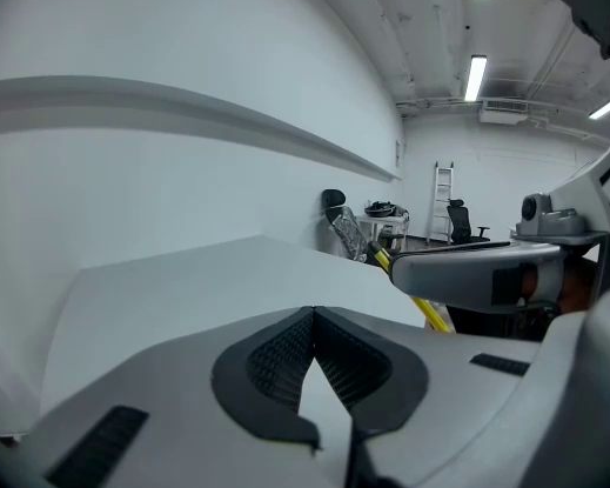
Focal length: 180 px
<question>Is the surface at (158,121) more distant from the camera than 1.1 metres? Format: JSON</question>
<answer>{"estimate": false}</answer>
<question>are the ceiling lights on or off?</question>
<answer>they're on</answer>
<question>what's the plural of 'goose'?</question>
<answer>the plural of 'goose' is 'geese'.</answer>
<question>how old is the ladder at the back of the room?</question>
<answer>can't tell from the photo</answer>
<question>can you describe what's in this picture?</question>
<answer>a wide-angle view over a dark gripper and a white surface beside a white wall, with a yellow bar, some office chairs and a ladder further back in the room.</answer>
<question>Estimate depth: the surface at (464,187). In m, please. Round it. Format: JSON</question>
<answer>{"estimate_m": 2.88}</answer>
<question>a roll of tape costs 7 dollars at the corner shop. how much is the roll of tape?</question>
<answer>7 dollars</answer>
